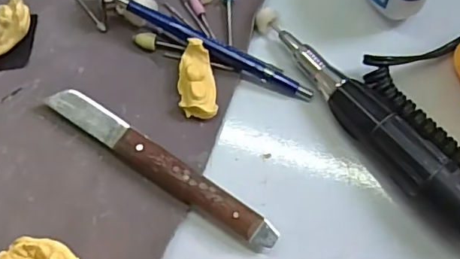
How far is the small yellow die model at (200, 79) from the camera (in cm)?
30.7
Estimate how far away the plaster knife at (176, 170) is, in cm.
29.1
